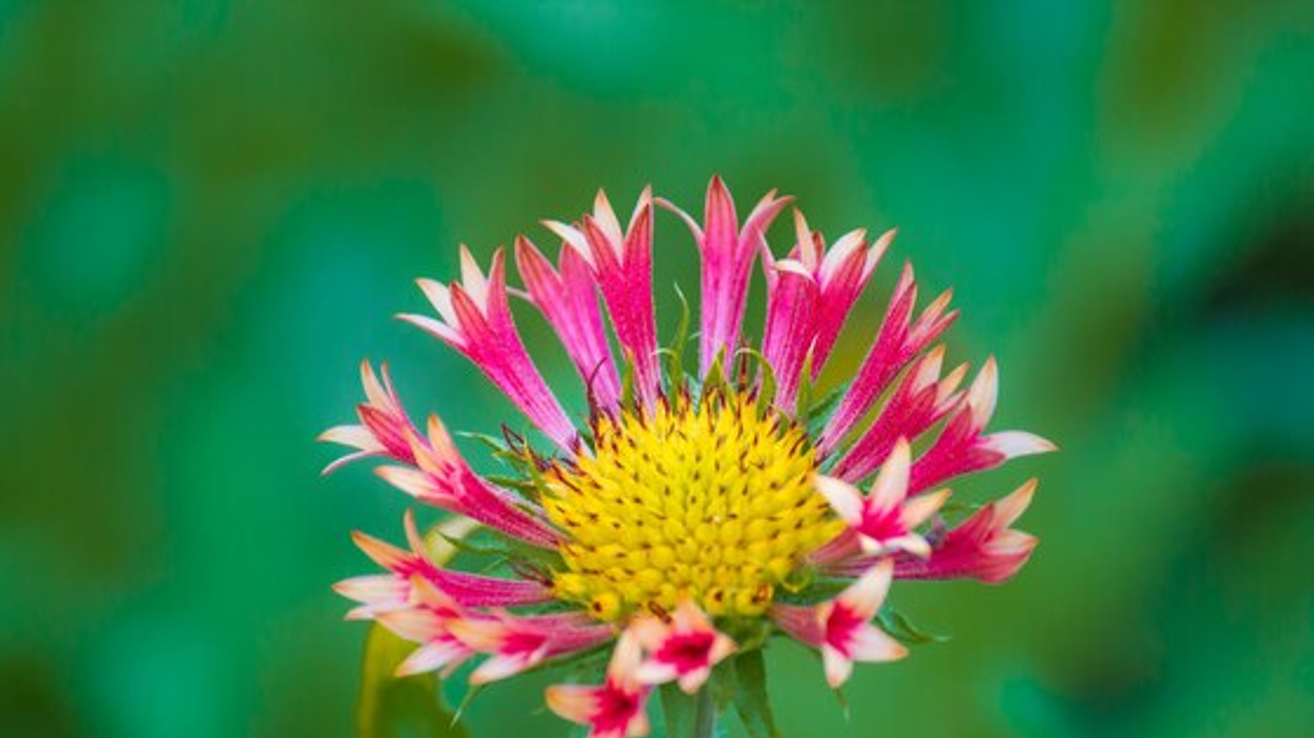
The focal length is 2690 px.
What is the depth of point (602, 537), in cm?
23.3
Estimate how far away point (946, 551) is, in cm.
22.0
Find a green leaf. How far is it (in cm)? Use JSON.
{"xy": [762, 715], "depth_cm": 21.5}
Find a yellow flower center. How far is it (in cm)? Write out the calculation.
Position in the image: (687, 508)
Edges: (560, 548), (812, 480)
Size in pixels = √((812 − 560)² + (548 − 480)²) = 261 px
True size ≈ 2.3 cm
Distance = focal length × true size / size in pixels = 2690 × 2.3 / 261 = 23.7 cm
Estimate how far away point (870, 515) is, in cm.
21.1
